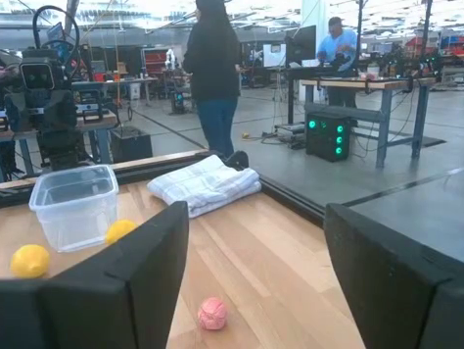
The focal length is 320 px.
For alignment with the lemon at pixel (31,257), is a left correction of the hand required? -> Yes
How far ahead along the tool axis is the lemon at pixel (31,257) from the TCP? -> 24.6 centimeters
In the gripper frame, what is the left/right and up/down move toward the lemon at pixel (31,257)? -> 25.9 centimeters left, 18.9 centimeters down
